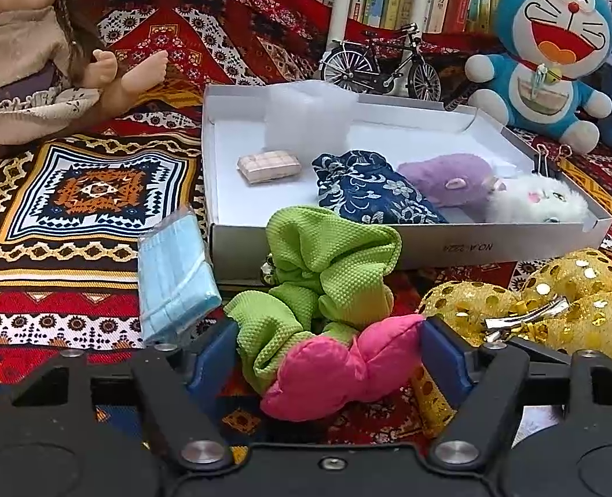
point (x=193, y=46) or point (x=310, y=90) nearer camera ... point (x=310, y=90)
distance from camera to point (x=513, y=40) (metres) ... 0.460
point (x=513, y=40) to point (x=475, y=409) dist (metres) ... 0.540
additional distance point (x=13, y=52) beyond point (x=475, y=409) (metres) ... 0.191
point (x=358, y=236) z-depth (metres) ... 0.180
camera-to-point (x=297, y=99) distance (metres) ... 0.314
